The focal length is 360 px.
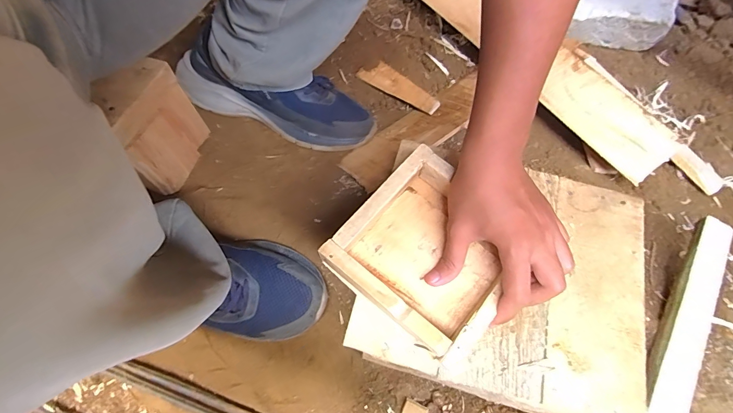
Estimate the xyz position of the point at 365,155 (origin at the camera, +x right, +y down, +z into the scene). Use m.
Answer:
(-0.002, -0.073, 0.525)

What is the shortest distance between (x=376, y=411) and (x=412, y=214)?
23.7cm

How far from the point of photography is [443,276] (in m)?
0.33

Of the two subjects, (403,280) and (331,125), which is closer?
(403,280)

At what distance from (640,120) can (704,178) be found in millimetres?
159

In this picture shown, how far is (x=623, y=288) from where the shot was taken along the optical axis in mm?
359

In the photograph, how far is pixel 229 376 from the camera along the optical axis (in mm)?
442

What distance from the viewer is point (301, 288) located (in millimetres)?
401

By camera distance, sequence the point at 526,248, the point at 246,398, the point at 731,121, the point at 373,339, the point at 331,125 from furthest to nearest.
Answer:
the point at 731,121 > the point at 331,125 > the point at 246,398 > the point at 373,339 > the point at 526,248

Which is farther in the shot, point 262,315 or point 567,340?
point 262,315

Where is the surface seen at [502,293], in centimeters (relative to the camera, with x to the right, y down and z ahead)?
(11.4, 7.3, 30.7)

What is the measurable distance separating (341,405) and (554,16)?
1.430ft

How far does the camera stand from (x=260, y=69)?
462mm

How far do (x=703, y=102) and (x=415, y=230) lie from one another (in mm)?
658

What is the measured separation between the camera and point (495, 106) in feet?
0.95

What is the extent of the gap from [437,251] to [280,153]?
284 millimetres

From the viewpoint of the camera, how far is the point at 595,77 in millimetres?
561

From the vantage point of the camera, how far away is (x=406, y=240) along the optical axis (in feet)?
1.19

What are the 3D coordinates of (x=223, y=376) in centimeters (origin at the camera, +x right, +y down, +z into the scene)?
(-17.7, 21.0, 44.2)

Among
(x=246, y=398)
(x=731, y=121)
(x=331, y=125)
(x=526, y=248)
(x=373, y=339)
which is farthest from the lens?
(x=731, y=121)

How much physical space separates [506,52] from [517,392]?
0.926 feet

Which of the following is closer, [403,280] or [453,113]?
[403,280]

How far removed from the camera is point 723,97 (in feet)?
2.15
